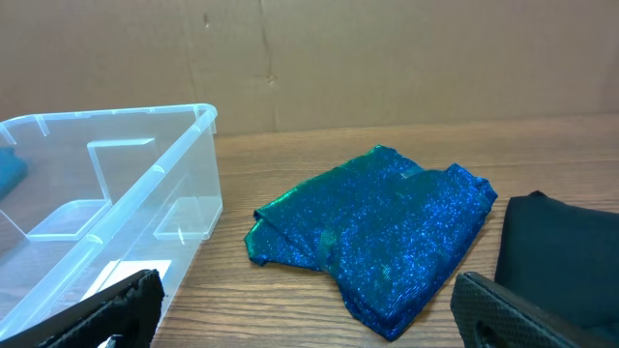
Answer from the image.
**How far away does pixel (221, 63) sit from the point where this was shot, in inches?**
22.9 inches or so.

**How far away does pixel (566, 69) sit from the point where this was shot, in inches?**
21.7 inches or so.

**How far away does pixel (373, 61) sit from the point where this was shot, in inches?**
22.2 inches or so.

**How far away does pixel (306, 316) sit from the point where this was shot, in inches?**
10.9 inches or so.

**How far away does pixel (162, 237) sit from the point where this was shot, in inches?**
10.8 inches or so.

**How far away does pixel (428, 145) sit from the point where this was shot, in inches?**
21.0 inches or so.

